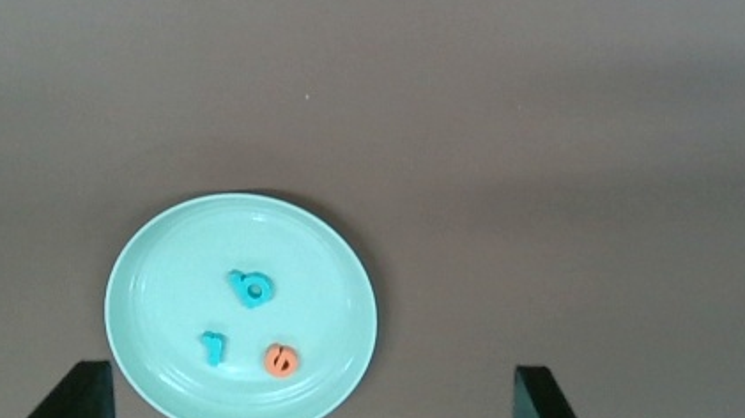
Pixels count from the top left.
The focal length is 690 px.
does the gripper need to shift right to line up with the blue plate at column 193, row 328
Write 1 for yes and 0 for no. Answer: 0
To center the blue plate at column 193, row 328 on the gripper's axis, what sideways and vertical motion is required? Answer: The gripper should go 11.6 cm to the left and 13.0 cm down.
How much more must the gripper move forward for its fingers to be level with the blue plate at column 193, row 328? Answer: The blue plate at column 193, row 328 is 34.4 cm ahead.
